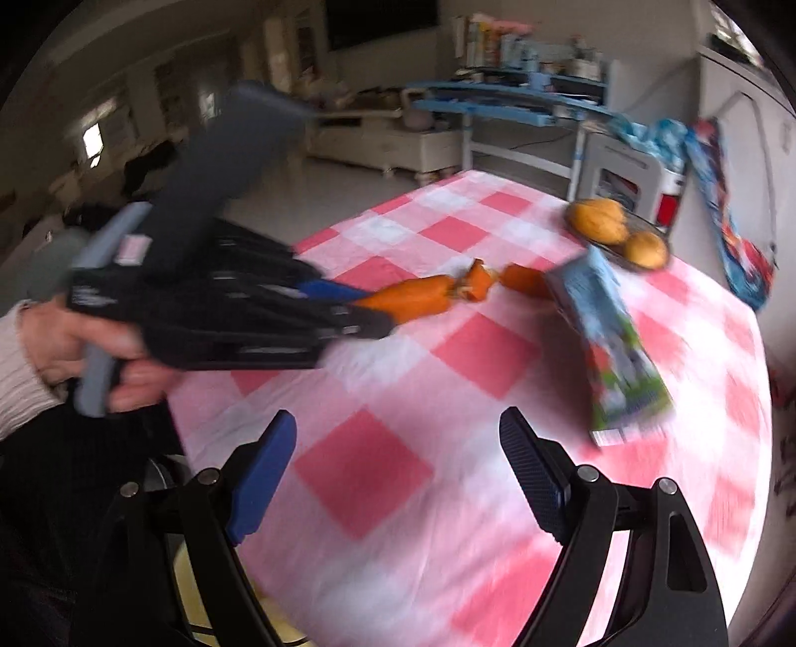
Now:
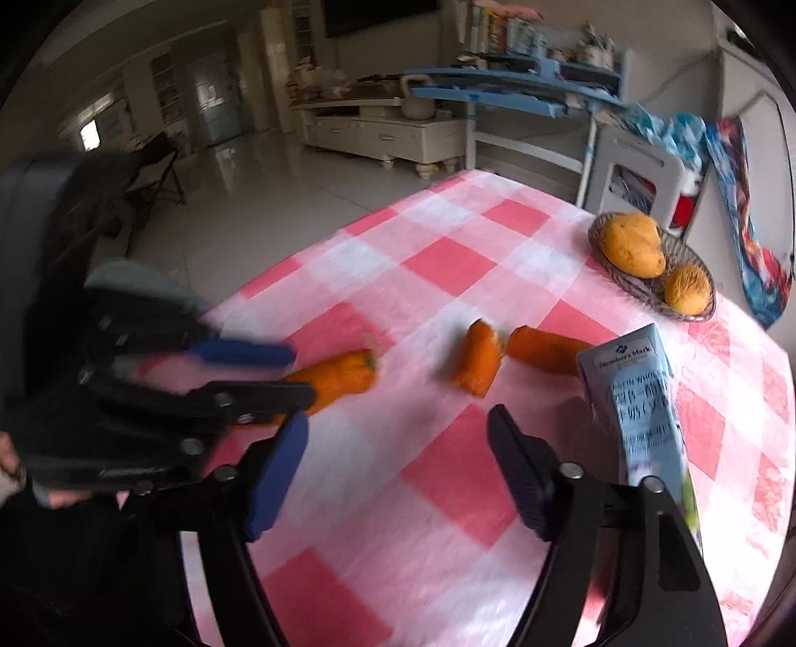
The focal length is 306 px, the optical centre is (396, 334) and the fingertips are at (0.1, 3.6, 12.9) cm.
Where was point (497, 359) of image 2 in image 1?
[490, 283]
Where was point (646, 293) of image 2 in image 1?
[610, 254]
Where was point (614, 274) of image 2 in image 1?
[584, 241]
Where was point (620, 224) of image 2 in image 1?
[586, 204]
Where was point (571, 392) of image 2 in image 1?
[548, 309]
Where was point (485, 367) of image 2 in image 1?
[481, 286]
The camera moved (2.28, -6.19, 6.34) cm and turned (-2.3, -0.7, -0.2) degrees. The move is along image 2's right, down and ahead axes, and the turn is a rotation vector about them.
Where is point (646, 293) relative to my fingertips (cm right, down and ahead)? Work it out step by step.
Same point in image 1: (610, 254)
Lens distortion: too large to triangulate
Depth by eye ≈ 19.8 cm
Right of the camera ≈ 21.6 cm
Down from the camera ≈ -3.6 cm
From the fingertips = (right, down, depth) − fingertips = (21.6, -3.6, 19.8) − (0.1, 3.6, 12.9) = (21.5, -7.2, 6.9) cm
Is that point where the fingertips would close? no
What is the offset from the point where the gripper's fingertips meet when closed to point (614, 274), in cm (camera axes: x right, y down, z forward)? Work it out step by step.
Same point in image 1: (584, 241)
Lens distortion: too large to triangulate
Depth by eye ≈ 21.5 cm
Right of the camera ≈ 19.1 cm
Down from the camera ≈ -5.3 cm
From the fingertips = (right, down, depth) − fingertips = (19.1, -5.3, 21.5) − (0.1, 3.6, 12.9) = (19.0, -8.9, 8.6) cm
Is that point where the fingertips would close? no
